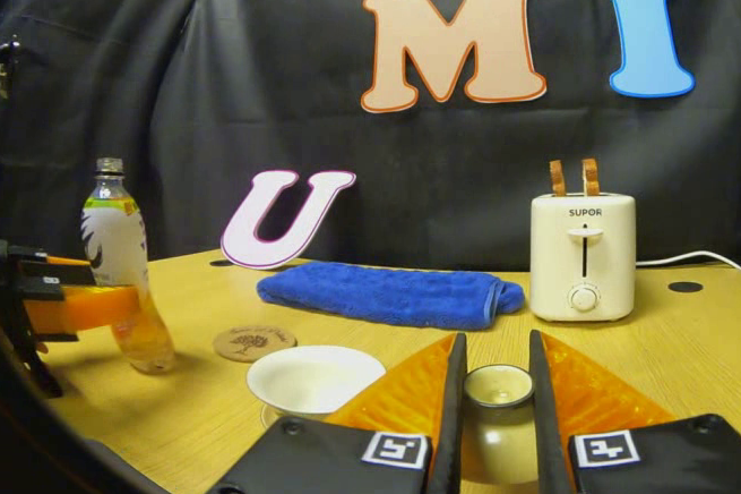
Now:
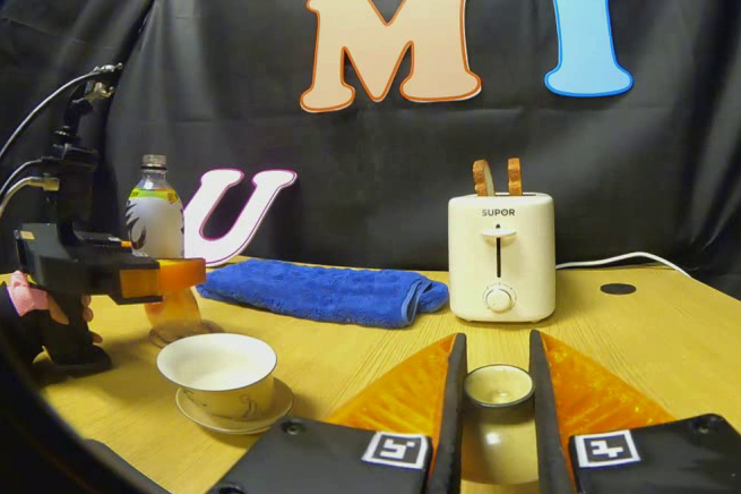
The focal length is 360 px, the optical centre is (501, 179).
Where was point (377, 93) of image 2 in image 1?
[441, 94]
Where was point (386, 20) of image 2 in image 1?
[447, 21]
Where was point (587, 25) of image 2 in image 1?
[647, 26]
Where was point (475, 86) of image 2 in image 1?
[541, 87]
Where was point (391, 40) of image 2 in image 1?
[454, 40]
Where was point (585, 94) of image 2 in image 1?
[649, 95]
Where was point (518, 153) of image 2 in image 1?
[588, 154]
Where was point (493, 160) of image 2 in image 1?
[566, 160]
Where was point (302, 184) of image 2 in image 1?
[362, 185]
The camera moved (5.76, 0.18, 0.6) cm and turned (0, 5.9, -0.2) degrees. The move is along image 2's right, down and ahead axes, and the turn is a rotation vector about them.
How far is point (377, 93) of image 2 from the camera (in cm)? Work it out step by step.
Match in image 1: (441, 94)
Lens distortion: too large to triangulate
Estimated depth ≈ 68.2 cm
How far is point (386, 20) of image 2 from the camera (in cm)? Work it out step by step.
Match in image 1: (447, 21)
Lens distortion: too large to triangulate
Estimated depth ≈ 67.0 cm
